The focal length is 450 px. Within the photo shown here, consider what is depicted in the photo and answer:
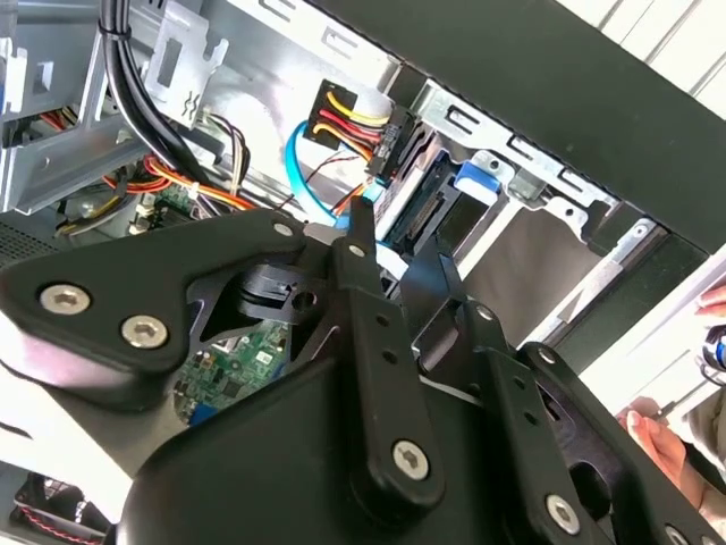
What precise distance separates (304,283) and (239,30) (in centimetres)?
25.7

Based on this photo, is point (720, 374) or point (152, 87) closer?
point (152, 87)

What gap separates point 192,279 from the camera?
0.269 feet

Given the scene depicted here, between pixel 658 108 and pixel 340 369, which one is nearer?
pixel 340 369

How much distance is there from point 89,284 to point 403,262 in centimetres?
12.7

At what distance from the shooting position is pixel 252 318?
0.107m

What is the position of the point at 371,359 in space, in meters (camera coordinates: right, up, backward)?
(0.002, -0.016, -0.080)

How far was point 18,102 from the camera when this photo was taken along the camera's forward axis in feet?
0.537

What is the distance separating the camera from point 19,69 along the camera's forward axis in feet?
0.516

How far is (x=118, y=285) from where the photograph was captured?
72 mm

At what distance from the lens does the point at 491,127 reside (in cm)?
15.0

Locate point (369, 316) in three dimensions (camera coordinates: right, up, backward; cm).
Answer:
(0.1, -0.9, -9.1)

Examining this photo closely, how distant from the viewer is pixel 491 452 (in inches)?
3.18

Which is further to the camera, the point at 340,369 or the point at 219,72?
the point at 219,72

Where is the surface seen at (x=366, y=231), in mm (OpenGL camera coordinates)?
(1, 12, -133)

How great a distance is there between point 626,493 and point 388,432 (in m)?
0.055

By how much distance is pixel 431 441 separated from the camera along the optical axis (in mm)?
69

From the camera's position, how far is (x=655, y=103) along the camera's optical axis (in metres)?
0.138

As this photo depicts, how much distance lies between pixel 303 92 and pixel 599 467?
0.287m

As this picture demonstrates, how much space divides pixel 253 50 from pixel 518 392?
29.2cm

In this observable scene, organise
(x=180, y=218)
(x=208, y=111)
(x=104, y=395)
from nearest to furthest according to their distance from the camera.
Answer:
(x=104, y=395) → (x=208, y=111) → (x=180, y=218)

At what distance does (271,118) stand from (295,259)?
24.3 cm

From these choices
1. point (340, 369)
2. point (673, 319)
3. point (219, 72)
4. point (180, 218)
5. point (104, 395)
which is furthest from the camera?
point (673, 319)
